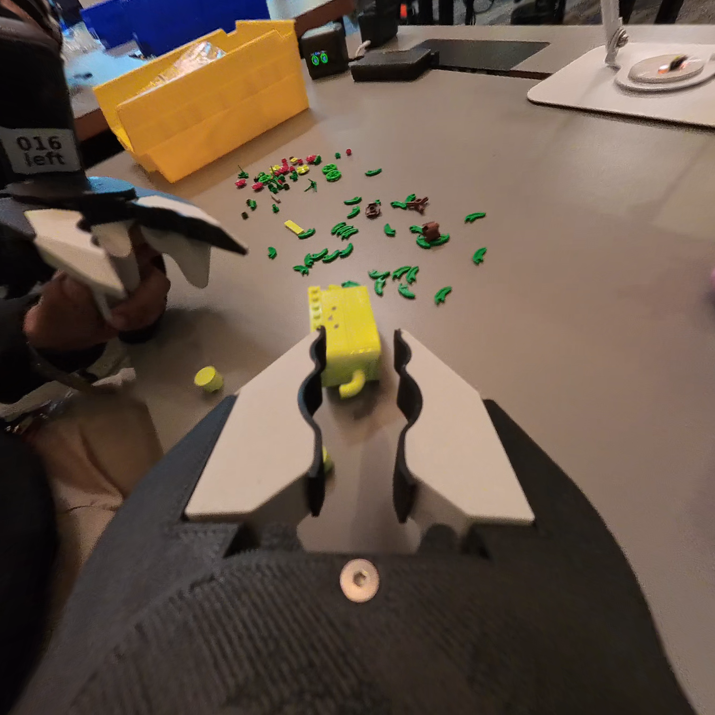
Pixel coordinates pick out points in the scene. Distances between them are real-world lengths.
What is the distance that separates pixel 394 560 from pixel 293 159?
19.42 inches

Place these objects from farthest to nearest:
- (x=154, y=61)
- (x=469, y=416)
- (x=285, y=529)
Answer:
(x=154, y=61) > (x=469, y=416) > (x=285, y=529)

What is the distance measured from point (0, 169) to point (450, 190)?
1.051m

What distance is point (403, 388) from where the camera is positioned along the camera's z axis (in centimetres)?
10.6

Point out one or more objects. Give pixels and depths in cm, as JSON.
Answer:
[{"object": "pot", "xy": [348, 329], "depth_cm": 19.5}, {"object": "yellow bin", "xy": [212, 99], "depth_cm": 45.4}]

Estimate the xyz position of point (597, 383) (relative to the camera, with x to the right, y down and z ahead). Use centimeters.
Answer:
(13.7, 1.5, 18.0)

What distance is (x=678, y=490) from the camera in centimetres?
14.4

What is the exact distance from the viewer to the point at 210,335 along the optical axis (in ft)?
0.916

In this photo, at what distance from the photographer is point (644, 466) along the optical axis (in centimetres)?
15.2

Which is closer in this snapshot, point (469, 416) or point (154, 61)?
point (469, 416)

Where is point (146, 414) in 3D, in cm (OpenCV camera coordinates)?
(-21.5, 5.8, 32.7)

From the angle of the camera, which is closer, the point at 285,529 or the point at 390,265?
the point at 285,529

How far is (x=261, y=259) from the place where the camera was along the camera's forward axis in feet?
1.077

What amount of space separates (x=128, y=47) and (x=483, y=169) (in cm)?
149.8

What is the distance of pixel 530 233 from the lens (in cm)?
25.9

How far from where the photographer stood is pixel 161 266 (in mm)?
289

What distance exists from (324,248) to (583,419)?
0.253 meters

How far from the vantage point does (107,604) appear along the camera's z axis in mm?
51
